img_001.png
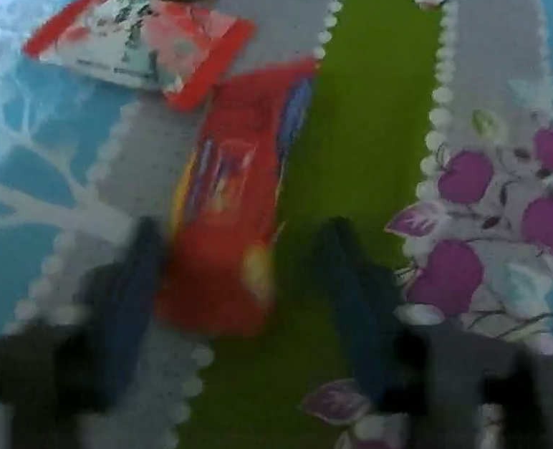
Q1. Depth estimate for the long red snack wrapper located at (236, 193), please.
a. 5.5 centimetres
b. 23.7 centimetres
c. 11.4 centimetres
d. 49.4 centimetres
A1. c

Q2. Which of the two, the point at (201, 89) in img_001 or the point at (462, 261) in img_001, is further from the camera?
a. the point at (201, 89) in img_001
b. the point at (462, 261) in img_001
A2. a

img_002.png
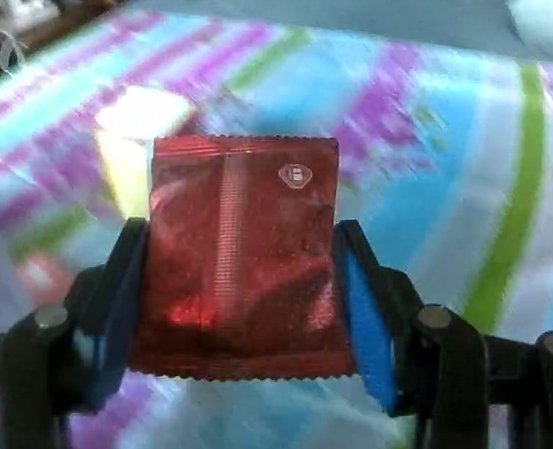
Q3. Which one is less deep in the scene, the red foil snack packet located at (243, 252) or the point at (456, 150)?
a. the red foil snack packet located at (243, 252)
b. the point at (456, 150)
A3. a

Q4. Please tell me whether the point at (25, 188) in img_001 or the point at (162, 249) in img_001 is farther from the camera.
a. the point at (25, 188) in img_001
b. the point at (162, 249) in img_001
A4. a

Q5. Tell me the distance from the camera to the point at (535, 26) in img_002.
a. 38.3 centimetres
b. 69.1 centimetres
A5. b

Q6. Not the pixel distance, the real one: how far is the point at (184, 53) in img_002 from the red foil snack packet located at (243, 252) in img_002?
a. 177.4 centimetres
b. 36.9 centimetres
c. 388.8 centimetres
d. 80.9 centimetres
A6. d

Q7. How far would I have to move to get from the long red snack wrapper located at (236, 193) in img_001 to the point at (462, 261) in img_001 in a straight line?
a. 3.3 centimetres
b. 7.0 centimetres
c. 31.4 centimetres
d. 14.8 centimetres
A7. b

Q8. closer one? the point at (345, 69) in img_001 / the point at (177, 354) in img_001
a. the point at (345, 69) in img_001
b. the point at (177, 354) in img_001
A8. b

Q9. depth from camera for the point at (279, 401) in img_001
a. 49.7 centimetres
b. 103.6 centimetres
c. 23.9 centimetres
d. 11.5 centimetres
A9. d

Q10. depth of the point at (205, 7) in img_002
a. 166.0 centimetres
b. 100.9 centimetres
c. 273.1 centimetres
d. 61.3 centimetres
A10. b

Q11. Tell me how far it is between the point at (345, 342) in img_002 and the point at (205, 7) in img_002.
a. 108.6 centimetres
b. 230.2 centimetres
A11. a

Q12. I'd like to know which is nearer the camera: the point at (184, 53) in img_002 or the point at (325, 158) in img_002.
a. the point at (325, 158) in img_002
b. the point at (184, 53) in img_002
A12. a

